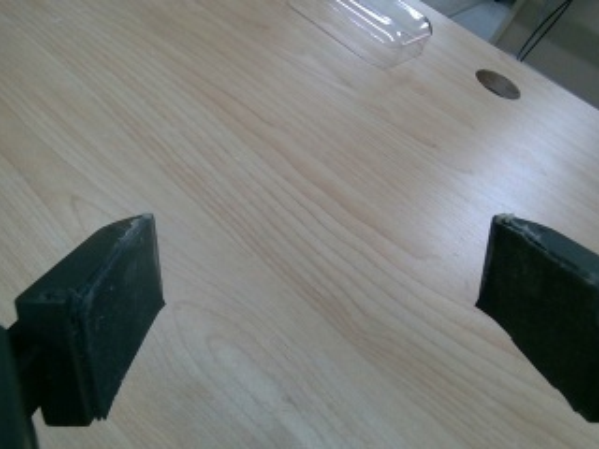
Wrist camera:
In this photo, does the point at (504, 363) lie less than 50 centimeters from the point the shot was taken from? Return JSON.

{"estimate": true}

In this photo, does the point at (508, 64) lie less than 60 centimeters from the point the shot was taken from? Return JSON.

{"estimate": true}

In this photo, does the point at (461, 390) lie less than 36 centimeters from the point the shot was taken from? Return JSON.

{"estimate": true}

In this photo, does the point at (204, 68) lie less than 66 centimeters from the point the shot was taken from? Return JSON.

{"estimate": true}

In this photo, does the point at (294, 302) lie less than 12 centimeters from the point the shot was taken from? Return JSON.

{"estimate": false}

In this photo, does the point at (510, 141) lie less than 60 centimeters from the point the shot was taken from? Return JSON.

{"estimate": true}

